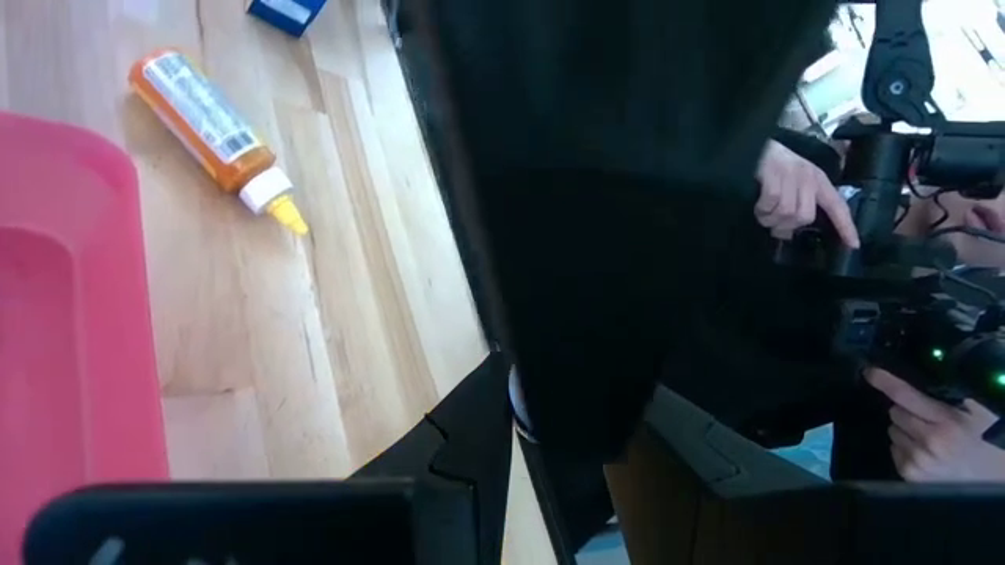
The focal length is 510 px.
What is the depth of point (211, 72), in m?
0.33
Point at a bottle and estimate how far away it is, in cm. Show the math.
Pixel: (173, 87)
Endpoints: (202, 164), (246, 124)
Size in pixels = √((246 − 202)² + (164 − 124)²) = 59 px
Real size ≈ 3.3 cm
Distance from the camera = focal length × real size ÷ size in pixels = 510 × 3.3 ÷ 59 = 28.5 cm
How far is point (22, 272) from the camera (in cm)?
21.7
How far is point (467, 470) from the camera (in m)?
0.06
